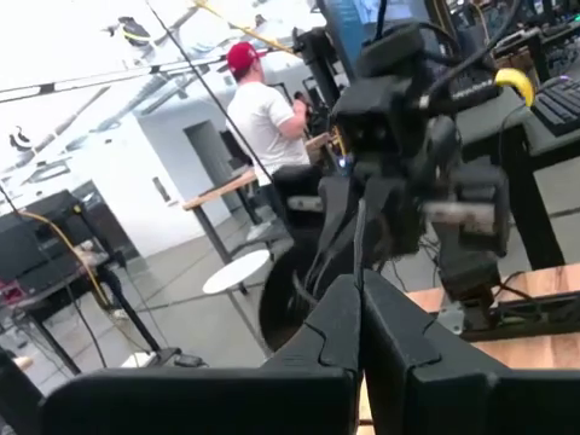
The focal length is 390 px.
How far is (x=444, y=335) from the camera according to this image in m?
0.065

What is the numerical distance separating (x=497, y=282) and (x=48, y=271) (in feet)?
8.439

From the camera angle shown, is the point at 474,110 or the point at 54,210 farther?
the point at 54,210

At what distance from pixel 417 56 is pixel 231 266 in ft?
6.538

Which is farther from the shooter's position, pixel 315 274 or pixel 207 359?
pixel 207 359

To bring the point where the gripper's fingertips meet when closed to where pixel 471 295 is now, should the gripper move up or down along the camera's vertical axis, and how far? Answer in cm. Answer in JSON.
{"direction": "down", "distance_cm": 10.9}

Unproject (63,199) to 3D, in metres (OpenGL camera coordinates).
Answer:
(-1.397, 0.108, -2.550)

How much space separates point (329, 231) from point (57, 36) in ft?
13.973

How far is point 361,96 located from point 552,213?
7.723 feet

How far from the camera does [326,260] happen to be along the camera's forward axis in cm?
23.1

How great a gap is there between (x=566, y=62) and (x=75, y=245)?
3.906 m

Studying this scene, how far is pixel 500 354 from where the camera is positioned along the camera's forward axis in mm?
569

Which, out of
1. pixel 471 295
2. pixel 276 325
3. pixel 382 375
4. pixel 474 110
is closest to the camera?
pixel 382 375

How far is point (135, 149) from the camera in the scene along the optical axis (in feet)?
17.354

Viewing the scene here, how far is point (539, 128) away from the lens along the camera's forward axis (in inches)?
35.32

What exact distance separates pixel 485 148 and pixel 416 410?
0.934m

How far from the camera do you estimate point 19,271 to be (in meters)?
2.374

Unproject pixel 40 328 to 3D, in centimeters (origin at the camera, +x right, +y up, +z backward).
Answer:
(-153.4, -68.4, -254.1)

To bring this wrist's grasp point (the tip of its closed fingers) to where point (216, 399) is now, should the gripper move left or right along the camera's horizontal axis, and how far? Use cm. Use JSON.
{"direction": "left", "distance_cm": 2.7}

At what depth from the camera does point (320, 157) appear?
332.1 cm

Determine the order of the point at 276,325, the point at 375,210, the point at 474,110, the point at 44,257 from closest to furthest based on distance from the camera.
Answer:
the point at 276,325, the point at 375,210, the point at 474,110, the point at 44,257

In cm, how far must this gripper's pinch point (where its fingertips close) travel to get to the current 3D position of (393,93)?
18.1

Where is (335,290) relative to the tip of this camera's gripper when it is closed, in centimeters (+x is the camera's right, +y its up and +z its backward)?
(-1.0, 0.4, 2.2)

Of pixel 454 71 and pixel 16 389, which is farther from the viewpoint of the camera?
pixel 16 389

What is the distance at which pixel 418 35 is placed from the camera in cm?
29.5

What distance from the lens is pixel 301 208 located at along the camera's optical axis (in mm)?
325

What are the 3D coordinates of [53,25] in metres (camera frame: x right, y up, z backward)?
(-2.054, 1.676, -3.607)
